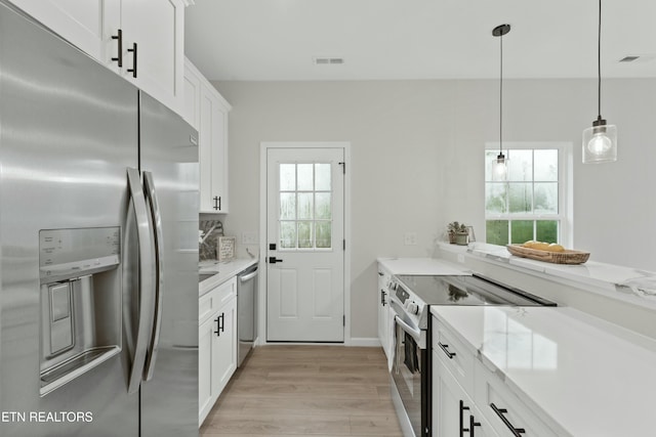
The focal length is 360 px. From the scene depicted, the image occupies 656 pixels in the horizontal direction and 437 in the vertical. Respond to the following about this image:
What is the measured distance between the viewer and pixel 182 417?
1367mm

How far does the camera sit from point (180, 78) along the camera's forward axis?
1689 mm

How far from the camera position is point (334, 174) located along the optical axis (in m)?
3.71

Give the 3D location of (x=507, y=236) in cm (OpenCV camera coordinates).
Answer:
(188, 19, 377)

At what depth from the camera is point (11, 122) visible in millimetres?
639

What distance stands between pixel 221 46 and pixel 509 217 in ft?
10.5

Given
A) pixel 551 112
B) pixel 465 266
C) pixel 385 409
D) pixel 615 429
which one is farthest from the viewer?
pixel 551 112

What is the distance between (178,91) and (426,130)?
2669 millimetres

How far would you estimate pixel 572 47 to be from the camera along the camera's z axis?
9.87 feet

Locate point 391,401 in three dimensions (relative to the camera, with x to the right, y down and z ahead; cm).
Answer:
(44, 129, 253)

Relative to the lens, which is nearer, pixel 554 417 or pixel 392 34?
pixel 554 417

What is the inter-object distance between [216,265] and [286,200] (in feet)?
3.30

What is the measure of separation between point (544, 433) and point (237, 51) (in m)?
3.24

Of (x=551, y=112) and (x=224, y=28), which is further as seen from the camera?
(x=551, y=112)

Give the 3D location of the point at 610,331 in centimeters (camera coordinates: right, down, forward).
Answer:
(103, 41, 132)

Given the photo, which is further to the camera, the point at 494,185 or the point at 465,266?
the point at 494,185

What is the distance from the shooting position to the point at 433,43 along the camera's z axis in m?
2.95

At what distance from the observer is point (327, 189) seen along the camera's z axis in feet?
12.2

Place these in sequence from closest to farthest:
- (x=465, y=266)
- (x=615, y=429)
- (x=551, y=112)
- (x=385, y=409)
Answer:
1. (x=615, y=429)
2. (x=385, y=409)
3. (x=465, y=266)
4. (x=551, y=112)

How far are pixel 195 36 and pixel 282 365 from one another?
281cm

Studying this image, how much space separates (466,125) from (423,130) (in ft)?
1.44

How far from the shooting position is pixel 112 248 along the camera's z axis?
907mm

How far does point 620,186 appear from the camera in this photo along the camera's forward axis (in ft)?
11.8
